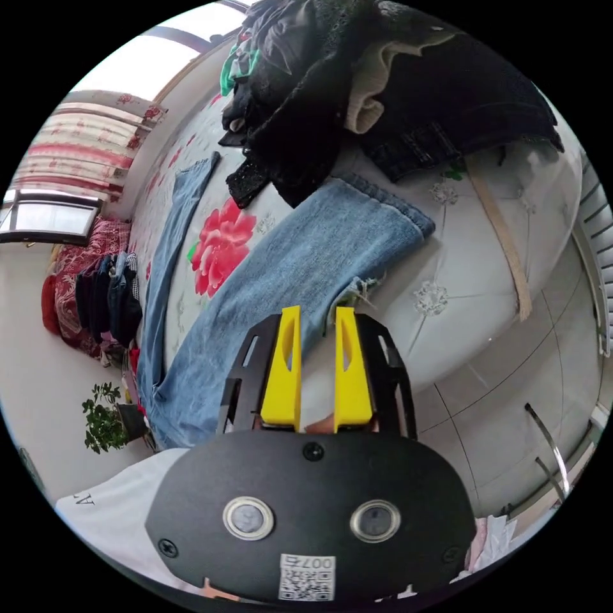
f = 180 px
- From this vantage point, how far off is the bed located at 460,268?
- 0.133 meters
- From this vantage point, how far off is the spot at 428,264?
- 0.148 meters
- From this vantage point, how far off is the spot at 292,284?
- 0.189 meters
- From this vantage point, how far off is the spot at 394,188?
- 0.160 meters
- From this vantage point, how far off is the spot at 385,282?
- 0.168 meters
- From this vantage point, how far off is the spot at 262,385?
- 0.070 meters
